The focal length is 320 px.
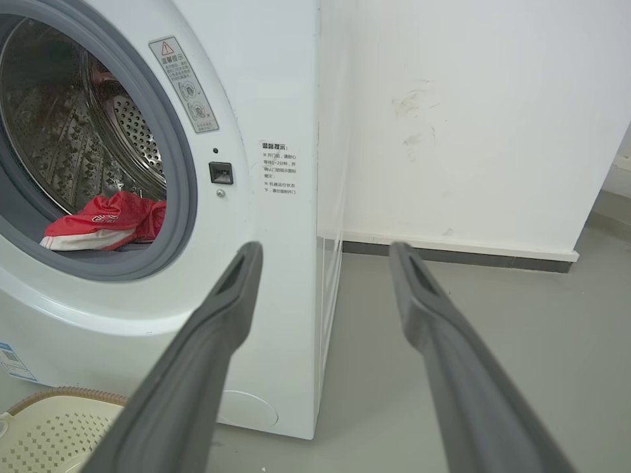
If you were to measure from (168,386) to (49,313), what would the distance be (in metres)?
0.557

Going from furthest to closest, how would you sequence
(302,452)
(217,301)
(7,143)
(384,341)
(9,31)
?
1. (384,341)
2. (302,452)
3. (7,143)
4. (9,31)
5. (217,301)

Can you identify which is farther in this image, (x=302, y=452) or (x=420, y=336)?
(x=302, y=452)

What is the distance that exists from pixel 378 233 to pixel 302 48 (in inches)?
31.37

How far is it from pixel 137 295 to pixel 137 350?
0.094m

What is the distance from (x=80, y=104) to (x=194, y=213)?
1.669 feet

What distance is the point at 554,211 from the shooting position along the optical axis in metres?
0.853

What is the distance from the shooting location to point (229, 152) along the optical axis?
0.311m

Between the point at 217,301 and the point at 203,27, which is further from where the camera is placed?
the point at 203,27

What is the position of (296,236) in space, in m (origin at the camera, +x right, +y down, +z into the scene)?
(-0.020, -0.001, 0.326)

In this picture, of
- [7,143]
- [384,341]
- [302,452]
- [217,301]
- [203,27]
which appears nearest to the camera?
[217,301]

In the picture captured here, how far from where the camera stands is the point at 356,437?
0.570 metres

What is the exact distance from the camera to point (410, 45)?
729 mm

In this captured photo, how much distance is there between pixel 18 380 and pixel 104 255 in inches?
17.69

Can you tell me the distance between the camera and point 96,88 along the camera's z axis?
0.671 metres

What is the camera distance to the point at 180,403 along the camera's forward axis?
0.207ft

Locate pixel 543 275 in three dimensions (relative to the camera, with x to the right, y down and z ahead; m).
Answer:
(0.672, 0.115, 0.935)

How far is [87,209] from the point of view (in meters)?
0.463

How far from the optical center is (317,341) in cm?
43.1

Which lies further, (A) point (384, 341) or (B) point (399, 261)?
(A) point (384, 341)

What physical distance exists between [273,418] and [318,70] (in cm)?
50.5

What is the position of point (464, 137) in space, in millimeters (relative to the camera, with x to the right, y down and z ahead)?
(376, -251, 807)

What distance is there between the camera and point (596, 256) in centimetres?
100.9
